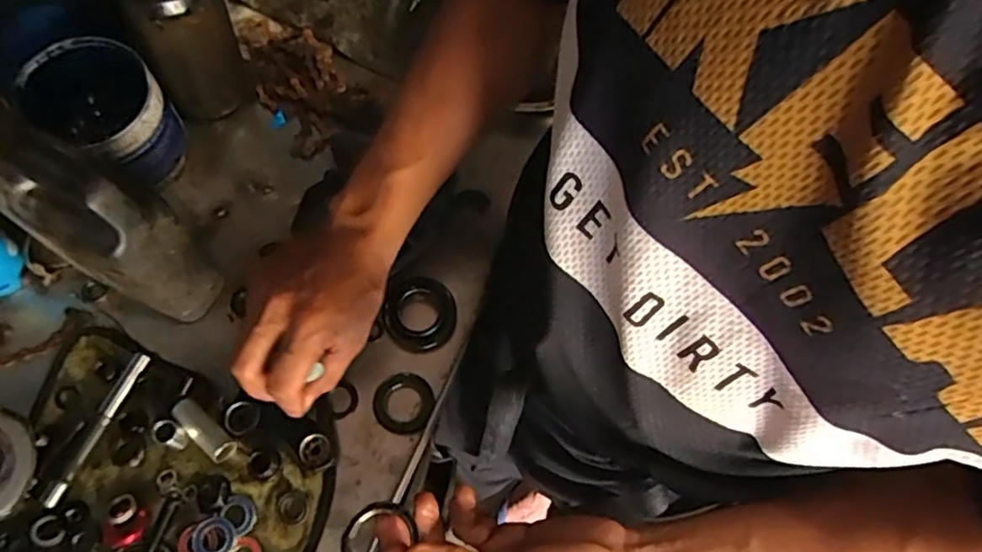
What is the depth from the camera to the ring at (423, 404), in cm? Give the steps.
Edges: (372, 403), (436, 403)
Real size across the line of sight ≈ 5.1 cm
Size in pixels = 436 − 372 = 64 px
Focal length ≈ 640 px
Depth = focal length × real size / size in pixels = 640 × 5.1 / 64 = 51.0 cm
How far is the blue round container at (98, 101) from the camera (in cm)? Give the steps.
Edges: (20, 68), (185, 149)
Real size across the line of sight ≈ 15.7 cm
Size in pixels = √((185 − 20)² + (149 − 68)²) = 184 px
Depth = focal length × real size / size in pixels = 640 × 15.7 / 184 = 54.6 cm
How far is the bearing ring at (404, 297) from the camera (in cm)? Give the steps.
Edges: (419, 276), (419, 353)
Real size across the line of sight ≈ 6.5 cm
Size in pixels = 353 − 276 = 77 px
Depth = focal length × real size / size in pixels = 640 × 6.5 / 77 = 54.0 cm
